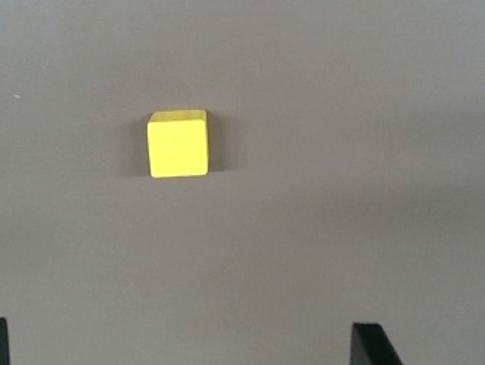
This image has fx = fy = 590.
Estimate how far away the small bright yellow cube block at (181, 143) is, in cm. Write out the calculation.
Actual size ≈ 5.0 cm
Endpoints: (148, 145), (206, 142)
Size in pixels = √((206 − 148)² + (145 − 142)²) = 58 px
Depth = focal length × actual size ÷ size in pixels = 590 × 5.0 ÷ 58 = 50.9 cm
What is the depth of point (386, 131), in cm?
55.2
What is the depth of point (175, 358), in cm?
60.4
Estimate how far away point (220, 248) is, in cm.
57.7
